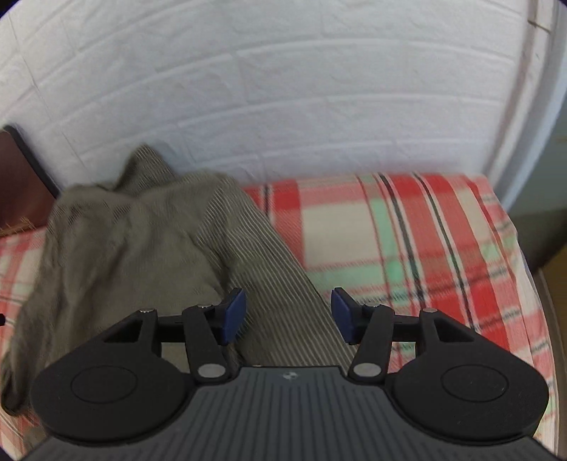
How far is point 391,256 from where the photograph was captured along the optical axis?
0.244 metres

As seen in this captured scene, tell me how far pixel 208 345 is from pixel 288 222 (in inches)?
9.14

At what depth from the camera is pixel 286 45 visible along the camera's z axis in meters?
0.223

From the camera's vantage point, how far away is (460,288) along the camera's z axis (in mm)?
209

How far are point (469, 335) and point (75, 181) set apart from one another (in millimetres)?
515

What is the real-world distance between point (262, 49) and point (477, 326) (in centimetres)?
33.2

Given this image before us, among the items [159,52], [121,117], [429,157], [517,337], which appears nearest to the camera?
[517,337]

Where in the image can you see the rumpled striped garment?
(149, 234)

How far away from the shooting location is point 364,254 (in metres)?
0.253

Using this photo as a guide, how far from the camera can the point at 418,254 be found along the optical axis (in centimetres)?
23.9

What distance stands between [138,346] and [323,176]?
0.330 metres

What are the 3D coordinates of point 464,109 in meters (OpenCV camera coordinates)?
(0.216, -0.166, 0.273)

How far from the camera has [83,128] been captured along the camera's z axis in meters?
0.264

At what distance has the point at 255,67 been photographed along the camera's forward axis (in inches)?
9.52

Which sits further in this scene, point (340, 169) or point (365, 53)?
point (340, 169)

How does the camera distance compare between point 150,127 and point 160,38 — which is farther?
point 150,127

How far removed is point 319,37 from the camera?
0.216 m

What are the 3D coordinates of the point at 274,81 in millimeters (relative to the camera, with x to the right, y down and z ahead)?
(-25, -168, 256)
